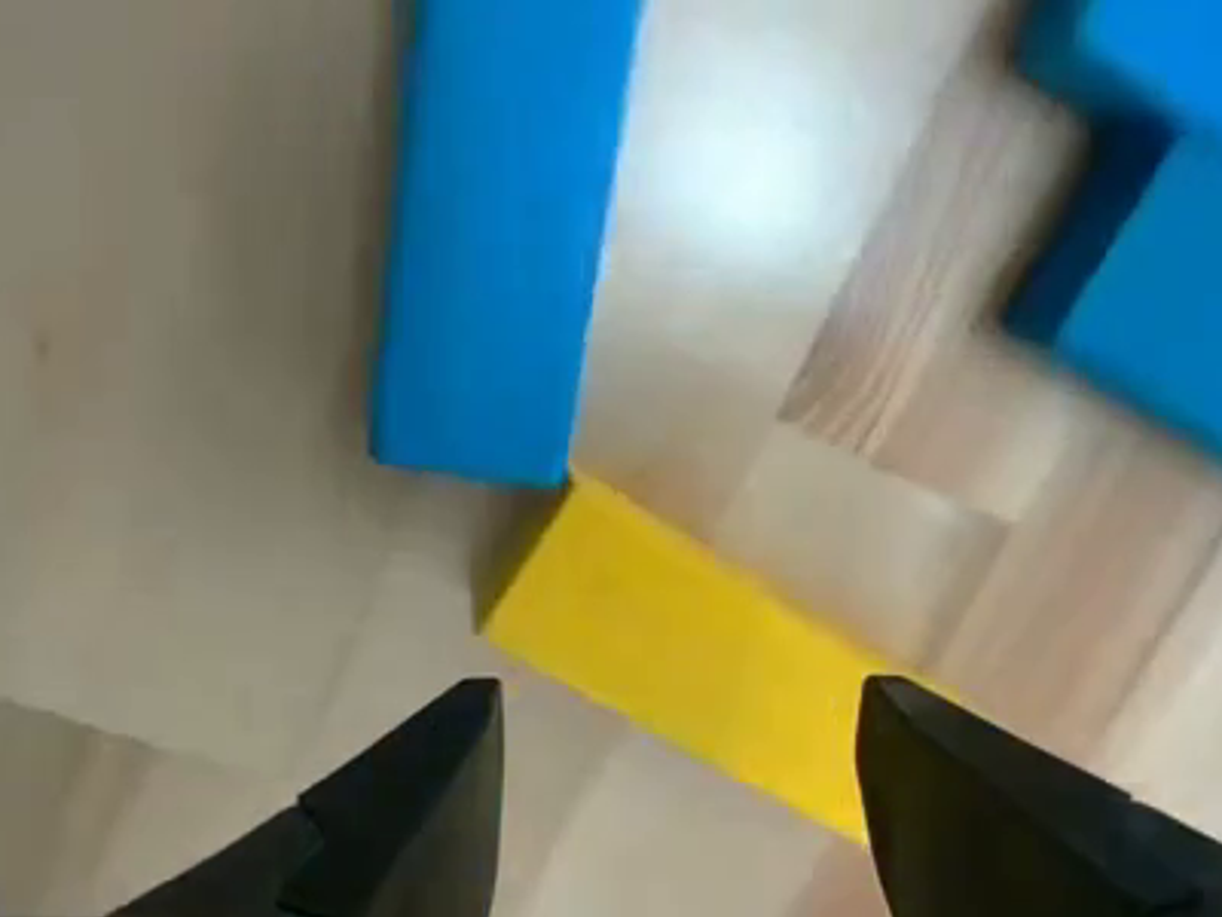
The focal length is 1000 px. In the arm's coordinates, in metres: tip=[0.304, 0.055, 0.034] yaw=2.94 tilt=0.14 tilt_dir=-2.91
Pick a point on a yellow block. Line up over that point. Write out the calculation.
Yellow block: pixel (673, 652)
Spot straight below the gripper: (638, 634)
Offset right in the image ≈ 0.005 m
Offset up in the image ≈ -0.003 m
Image right, in the arm's axes = (cos(yaw), sin(yaw)) = (cos(2.94), sin(2.94)) = (-0.980, 0.200)
Image up, in the arm's axes = (-sin(yaw), cos(yaw)) = (-0.200, -0.980)
Move = offset right × image right + offset up × image up = 0.005 × (-0.980, 0.200) + (-0.003) × (-0.200, -0.980) = (-0.004, 0.004) m
Goal = tip + move = (0.304, 0.055) + (-0.004, 0.004) = (0.300, 0.059) m
Length of the move = √((-0.004)² + 0.004²) = 0.006 m
Already lined up (within 0.02 m)? 0.006 < 0.02, so yes
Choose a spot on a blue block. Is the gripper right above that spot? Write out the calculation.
Blue block: pixel (499, 227)
Spot straight below the gripper: (638, 634)
Offset right in the image ≈ -0.018 m
Offset up in the image ≈ 0.052 m
Image right, in the arm's axes = (cos(yaw), sin(yaw)) = (cos(2.94), sin(2.94)) = (-0.980, 0.200)
Image up, in the arm's axes = (-sin(yaw), cos(yaw)) = (-0.200, -0.980)
Move = offset right × image right + offset up × image up = -0.018 × (-0.980, 0.200) + 0.052 × (-0.200, -0.980) = (0.007, -0.055) m
Goal = tip + move = (0.304, 0.055) + (0.007, -0.055) = (0.311, 0.000) m
Length of the move = √(0.007² + (-0.055)²) = 0.055 m
Lined up (within 0.02 m)? 0.055 ≥ 0.02, so no
